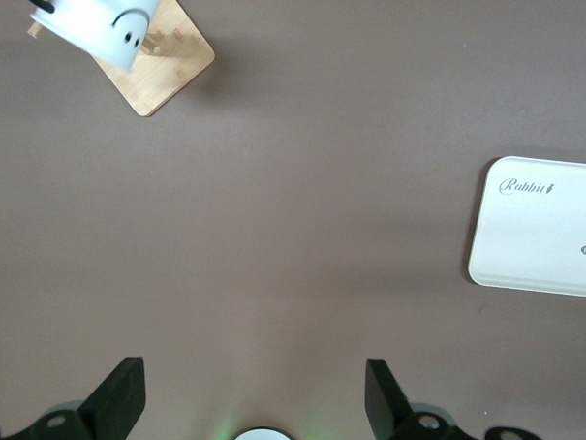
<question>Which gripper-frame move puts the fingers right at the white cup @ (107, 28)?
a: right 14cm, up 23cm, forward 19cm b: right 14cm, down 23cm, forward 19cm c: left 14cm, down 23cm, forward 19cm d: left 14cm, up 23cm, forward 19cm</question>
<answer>d</answer>
